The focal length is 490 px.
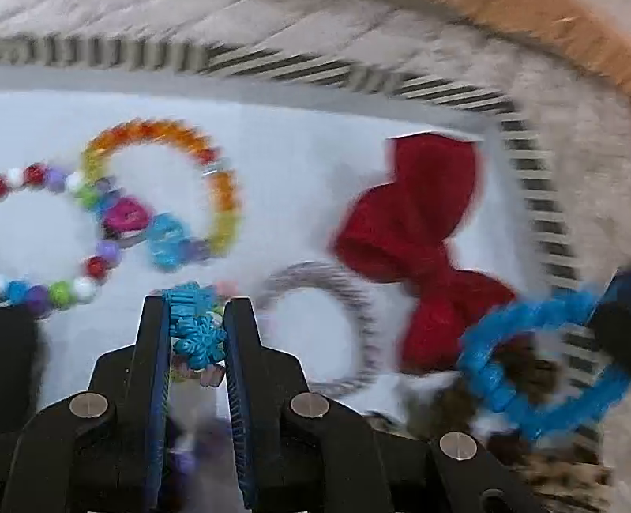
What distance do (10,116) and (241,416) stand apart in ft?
0.61

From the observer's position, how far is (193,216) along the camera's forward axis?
0.20m

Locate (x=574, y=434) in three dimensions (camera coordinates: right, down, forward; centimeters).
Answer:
(13.5, 9.0, 21.0)

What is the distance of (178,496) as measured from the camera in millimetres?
156

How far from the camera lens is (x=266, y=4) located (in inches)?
10.86

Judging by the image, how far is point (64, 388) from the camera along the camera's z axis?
6.24 inches

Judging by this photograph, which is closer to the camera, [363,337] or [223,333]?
[223,333]

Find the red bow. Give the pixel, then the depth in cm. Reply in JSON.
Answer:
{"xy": [414, 235], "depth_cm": 21.7}

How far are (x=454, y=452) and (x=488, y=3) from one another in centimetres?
32.2

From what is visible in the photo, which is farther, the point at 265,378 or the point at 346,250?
the point at 346,250

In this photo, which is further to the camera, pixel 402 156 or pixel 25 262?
pixel 402 156

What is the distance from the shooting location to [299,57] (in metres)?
0.21

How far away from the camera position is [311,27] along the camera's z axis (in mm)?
281

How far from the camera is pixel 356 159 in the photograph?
0.24 meters

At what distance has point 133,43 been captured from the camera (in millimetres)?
186

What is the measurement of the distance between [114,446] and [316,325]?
13.7 cm

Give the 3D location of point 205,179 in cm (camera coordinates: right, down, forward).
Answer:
(-4.8, -3.4, 21.0)

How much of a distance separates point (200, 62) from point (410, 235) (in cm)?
12.2
